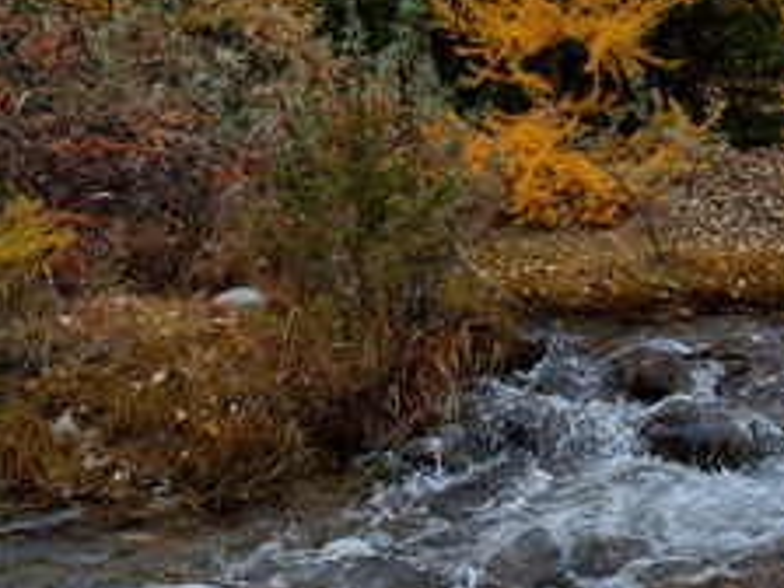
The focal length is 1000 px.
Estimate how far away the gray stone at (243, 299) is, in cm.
685.2
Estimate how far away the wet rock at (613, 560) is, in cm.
430.1
